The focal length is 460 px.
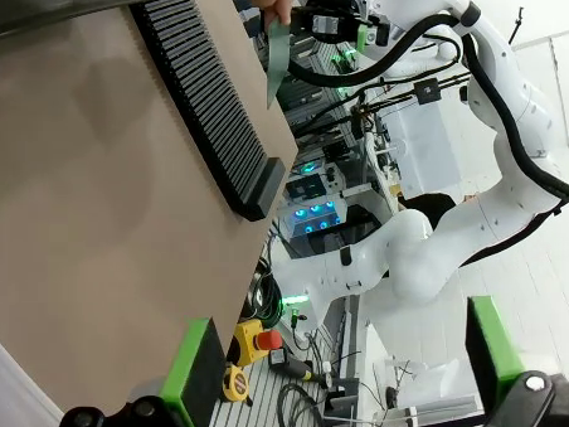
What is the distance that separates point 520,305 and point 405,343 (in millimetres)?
958

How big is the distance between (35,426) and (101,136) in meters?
0.33

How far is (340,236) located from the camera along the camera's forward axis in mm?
3291

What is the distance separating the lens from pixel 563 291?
3.02m

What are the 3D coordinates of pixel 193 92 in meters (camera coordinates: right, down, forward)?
(-0.141, -0.182, 0.669)

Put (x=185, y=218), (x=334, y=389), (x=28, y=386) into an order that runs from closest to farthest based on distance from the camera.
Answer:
(x=28, y=386)
(x=185, y=218)
(x=334, y=389)

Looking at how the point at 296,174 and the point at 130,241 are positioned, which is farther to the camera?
the point at 296,174

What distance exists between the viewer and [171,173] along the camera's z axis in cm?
60.5

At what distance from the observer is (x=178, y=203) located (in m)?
0.60

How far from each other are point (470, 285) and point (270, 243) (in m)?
2.94

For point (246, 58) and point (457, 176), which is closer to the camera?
point (246, 58)

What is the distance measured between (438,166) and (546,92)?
238.0 centimetres

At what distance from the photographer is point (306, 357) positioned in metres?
1.12

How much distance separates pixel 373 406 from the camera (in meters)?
1.24

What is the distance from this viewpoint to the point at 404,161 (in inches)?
103.92

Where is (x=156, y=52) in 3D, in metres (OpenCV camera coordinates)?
(-0.189, -0.230, 0.618)

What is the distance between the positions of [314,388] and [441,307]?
269.6 cm

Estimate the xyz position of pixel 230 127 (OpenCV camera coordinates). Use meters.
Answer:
(-0.092, -0.144, 0.761)

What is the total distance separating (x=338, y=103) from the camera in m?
2.43

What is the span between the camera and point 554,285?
122.26 inches

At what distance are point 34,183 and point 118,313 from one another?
157 millimetres

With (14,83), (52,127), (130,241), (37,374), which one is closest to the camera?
(37,374)

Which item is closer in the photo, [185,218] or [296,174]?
[185,218]
